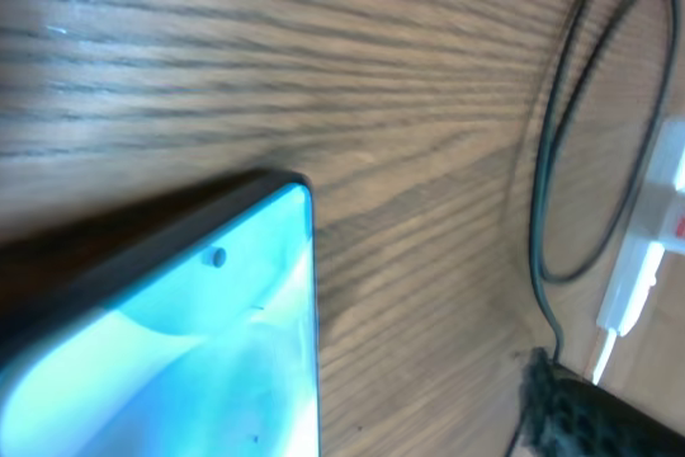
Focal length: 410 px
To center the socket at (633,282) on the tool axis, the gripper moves 25.8 cm to the right and 13.7 cm down.
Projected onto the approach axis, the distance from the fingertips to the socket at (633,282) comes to 24.6 cm.
